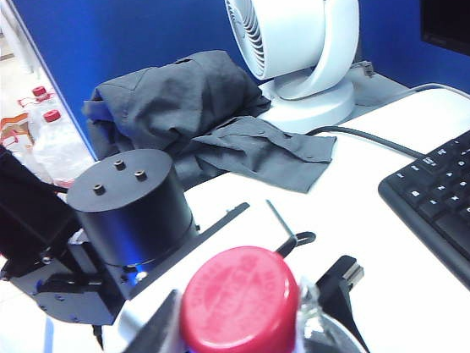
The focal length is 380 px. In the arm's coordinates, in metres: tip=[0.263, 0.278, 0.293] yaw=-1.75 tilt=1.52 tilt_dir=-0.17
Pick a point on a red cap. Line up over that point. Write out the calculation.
Red cap: pixel (241, 302)
Spot straight below the gripper: (239, 298)
Error right in the image ≈ 0.002 m
Error up in the image ≈ -0.004 m
Image right, in the arm's axes = (cos(yaw), sin(yaw)) = (cos(-1.75), sin(-1.75)) = (-0.178, -0.984)
Image up, in the arm's axes = (-sin(yaw), cos(yaw)) = (0.984, -0.178)
Move = error right × image right + error up × image up = 0.002 × (-0.178, -0.984) + (-0.004) × (0.984, -0.178) = (-0.004, -0.001) m
Goal = tip + move = (0.263, 0.278) + (-0.004, -0.001) = (0.259, 0.277) m
Length of the move = √((-0.004)² + (-0.001)²) = 0.004 m
Already lined up (within 0.02 m)? 0.004 < 0.02, so yes
